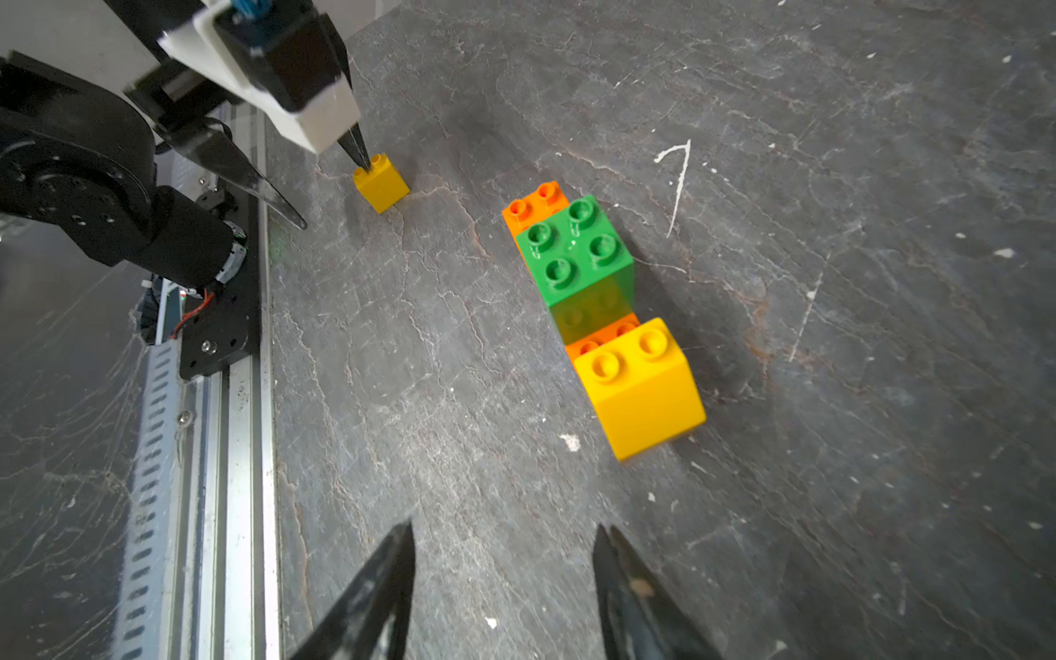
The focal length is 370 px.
The photo places the green brick at x=581, y=264 at a depth of 12.6 centimetres.
In reality, the green brick at x=581, y=264 is 3.2 centimetres wide.
From where the picture was taken, the yellow brick at x=636, y=377 is about 11.8 centimetres away.
Side to side, the width of the yellow brick at x=636, y=377 is about 3.2 centimetres.
